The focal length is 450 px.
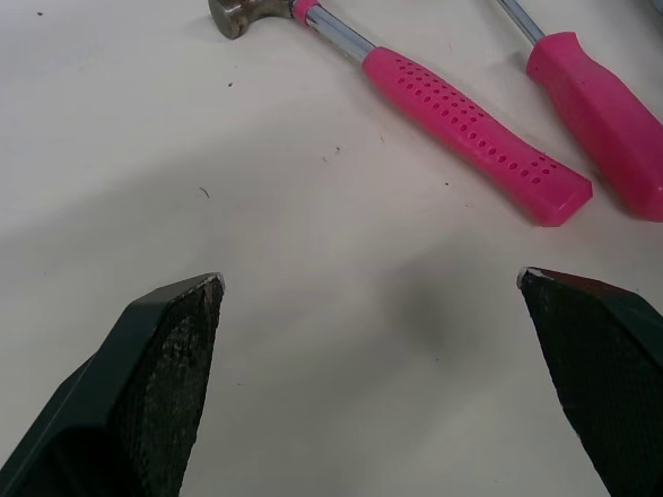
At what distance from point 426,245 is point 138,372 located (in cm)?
9.7

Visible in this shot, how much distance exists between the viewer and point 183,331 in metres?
0.077

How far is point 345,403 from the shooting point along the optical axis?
117mm

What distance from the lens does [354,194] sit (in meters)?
0.147

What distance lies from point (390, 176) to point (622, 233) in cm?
7.5

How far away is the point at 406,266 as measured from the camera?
135 mm

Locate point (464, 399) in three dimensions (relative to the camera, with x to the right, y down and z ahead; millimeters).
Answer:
(35, 40, 116)

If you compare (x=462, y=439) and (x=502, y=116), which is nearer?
(x=462, y=439)

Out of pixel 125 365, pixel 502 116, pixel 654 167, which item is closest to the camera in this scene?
pixel 125 365

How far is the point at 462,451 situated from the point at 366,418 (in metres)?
0.025

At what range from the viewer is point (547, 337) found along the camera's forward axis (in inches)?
3.55

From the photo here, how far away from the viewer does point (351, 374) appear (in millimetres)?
121

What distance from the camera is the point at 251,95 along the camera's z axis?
168 millimetres

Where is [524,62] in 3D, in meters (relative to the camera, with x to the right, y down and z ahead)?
(0.079, -0.076, 0.178)

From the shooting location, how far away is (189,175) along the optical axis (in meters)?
0.152

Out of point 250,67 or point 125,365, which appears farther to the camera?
point 250,67

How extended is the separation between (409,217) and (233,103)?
0.080 m

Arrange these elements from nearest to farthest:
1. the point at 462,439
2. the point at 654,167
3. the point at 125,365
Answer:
the point at 125,365 < the point at 462,439 < the point at 654,167

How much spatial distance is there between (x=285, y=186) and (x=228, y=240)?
2.6 centimetres

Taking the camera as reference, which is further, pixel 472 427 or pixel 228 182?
pixel 228 182

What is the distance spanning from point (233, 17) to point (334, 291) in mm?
124

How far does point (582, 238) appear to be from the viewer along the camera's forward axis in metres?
0.136

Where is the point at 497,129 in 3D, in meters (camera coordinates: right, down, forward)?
(0.056, -0.040, 0.149)
